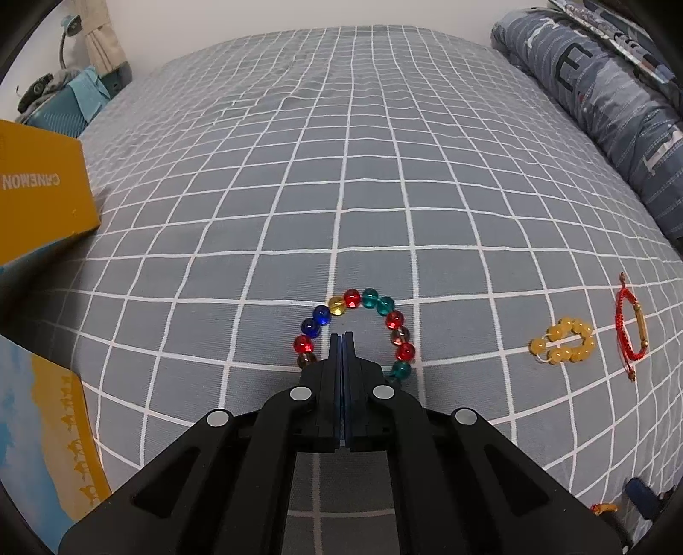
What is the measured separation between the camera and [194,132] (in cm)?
29.7

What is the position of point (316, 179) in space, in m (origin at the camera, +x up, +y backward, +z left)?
(0.084, -0.208, 0.020)

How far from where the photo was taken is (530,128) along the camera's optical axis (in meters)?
0.301

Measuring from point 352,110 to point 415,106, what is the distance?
3.99 inches

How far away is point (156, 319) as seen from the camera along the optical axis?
5.50 inches

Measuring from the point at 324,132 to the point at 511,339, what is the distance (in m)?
0.265

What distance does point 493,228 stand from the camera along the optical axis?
0.174 meters

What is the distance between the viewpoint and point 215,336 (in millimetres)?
134

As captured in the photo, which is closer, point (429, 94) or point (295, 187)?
point (295, 187)

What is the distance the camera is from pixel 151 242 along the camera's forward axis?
17.7cm

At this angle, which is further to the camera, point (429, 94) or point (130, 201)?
point (429, 94)

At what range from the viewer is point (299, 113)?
0.957 ft

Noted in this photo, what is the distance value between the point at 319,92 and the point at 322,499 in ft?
1.529

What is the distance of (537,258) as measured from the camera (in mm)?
157

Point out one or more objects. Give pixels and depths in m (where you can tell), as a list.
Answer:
- bed (299, 192): 0.199 m
- multicoloured bead bracelet (354, 329)

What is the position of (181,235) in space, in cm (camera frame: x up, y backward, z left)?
(3.5, -17.9, 12.6)

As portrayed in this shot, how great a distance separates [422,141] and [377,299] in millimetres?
204

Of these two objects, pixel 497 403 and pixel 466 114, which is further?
pixel 466 114
